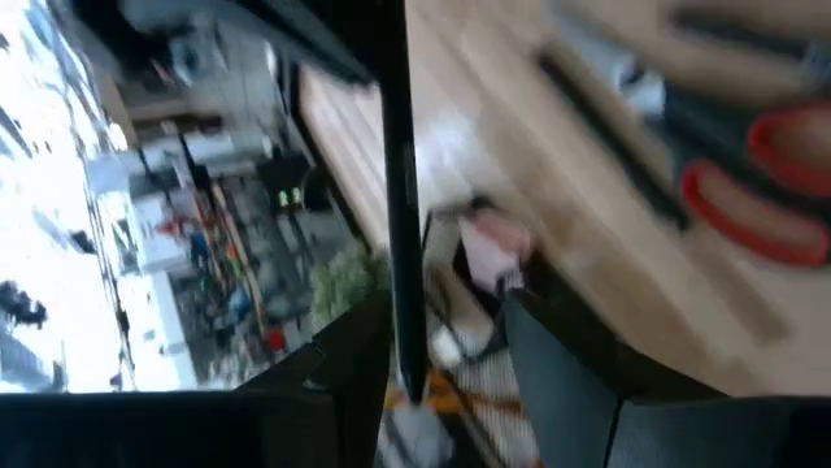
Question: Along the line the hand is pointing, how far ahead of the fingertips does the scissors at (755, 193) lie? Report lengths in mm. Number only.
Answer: 83

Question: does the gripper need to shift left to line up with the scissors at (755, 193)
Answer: no

